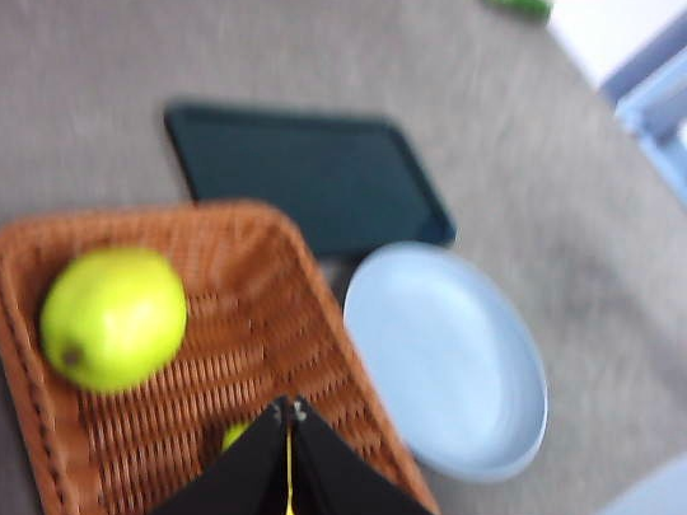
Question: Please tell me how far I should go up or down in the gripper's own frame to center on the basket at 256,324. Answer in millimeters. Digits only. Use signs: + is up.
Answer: -87

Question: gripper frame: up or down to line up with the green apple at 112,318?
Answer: down

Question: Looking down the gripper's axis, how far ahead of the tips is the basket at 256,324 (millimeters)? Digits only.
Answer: 259

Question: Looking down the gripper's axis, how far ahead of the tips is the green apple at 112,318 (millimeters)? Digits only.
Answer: 148

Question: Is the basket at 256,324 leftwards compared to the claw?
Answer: yes

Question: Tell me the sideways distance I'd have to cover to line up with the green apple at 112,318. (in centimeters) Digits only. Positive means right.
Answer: -9

